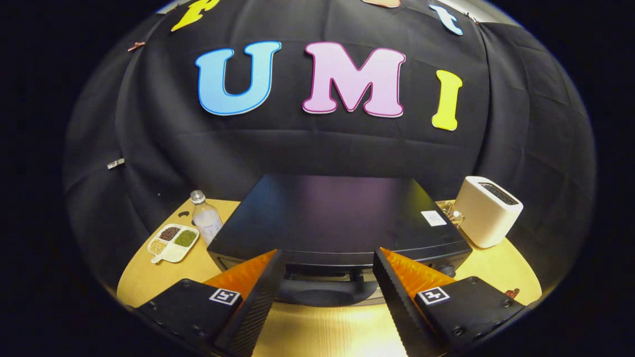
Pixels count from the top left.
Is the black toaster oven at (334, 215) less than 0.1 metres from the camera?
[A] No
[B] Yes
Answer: A
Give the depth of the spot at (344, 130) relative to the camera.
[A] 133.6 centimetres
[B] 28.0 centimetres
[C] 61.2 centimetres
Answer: C
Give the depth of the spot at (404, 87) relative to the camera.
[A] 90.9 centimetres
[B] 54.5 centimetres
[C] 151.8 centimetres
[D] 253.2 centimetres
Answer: B
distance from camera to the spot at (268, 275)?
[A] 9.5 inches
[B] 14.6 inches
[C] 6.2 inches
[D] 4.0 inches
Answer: D
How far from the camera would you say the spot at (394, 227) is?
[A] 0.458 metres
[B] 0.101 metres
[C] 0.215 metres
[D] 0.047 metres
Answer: C
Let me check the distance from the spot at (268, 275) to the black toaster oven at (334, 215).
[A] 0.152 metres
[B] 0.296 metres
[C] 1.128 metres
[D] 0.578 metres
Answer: A
